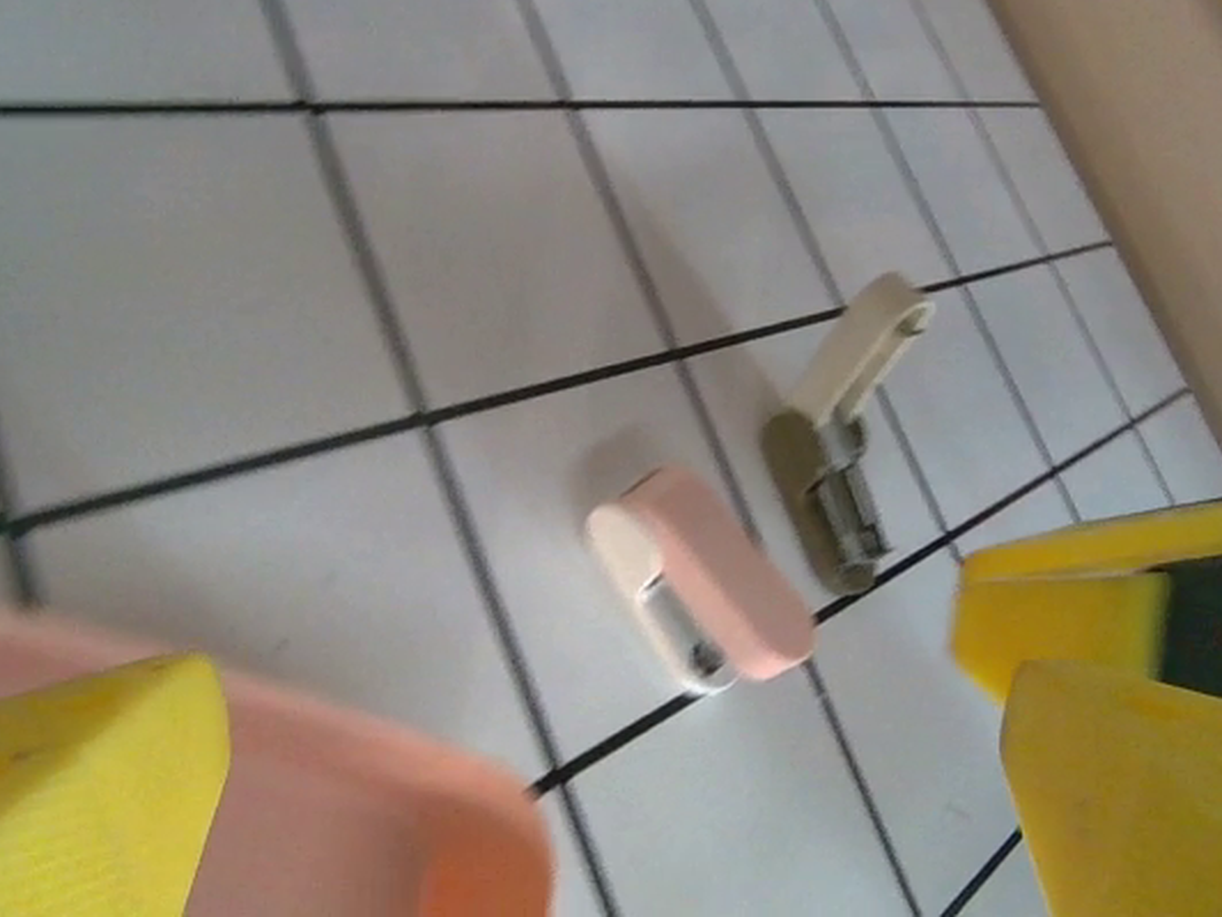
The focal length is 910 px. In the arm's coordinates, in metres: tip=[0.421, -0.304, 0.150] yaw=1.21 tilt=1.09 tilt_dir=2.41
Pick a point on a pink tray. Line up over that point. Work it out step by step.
Pink tray: at (354, 814)
Where the gripper would land: (250, 786)
Gap right in the picture: about 0.024 m
Gap up in the picture: about -0.005 m
Picture right, in the arm's axes = (cos(yaw), sin(yaw)) = (cos(1.21), sin(1.21)) = (0.353, 0.936)
Picture up, in the arm's axes = (-sin(yaw), cos(yaw)) = (-0.936, 0.353)
Move = gap right * picture right + gap up * picture up = 0.024 * (0.353, 0.936) + (-0.005) * (-0.936, 0.353) = (0.013, 0.021) m
Target = tip + move = (0.421, -0.304) + (0.013, 0.021) = (0.434, -0.283) m
Length of the move = sqrt(0.013^2 + 0.021^2) = 0.025 m
Lined up before moving (within 0.02 m)? 0.025 >= 0.02, so no
